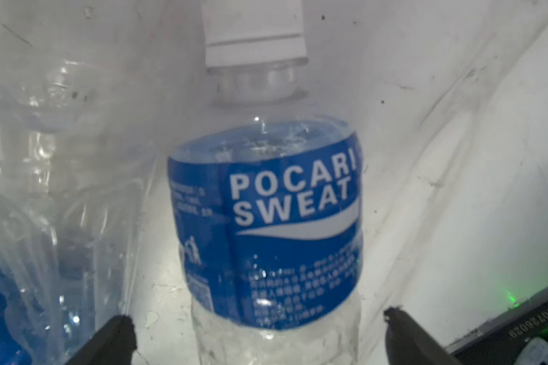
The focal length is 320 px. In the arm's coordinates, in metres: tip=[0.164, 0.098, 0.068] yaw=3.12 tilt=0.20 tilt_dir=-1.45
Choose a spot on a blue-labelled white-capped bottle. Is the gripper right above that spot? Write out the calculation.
Blue-labelled white-capped bottle: pixel (264, 225)
Going straight down, the gripper lands at: (256, 227)
Offset right in the image ≈ 0.003 m
Offset up in the image ≈ 0.034 m
Image right, in the arm's axes = (cos(yaw), sin(yaw)) = (cos(3.12), sin(3.12)) = (-1.000, 0.022)
Image up, in the arm's axes = (-sin(yaw), cos(yaw)) = (-0.022, -1.000)
Move = offset right · image right + offset up · image up = 0.003 · (-1.000, 0.022) + 0.034 · (-0.022, -1.000) = (-0.004, -0.034) m
Target = tip + move = (0.164, 0.098) + (-0.004, -0.034) = (0.160, 0.064) m
Length of the move = √((-0.004)² + (-0.034)²) = 0.034 m
Lined up (within 0.02 m)? 0.034 ≥ 0.02, so no
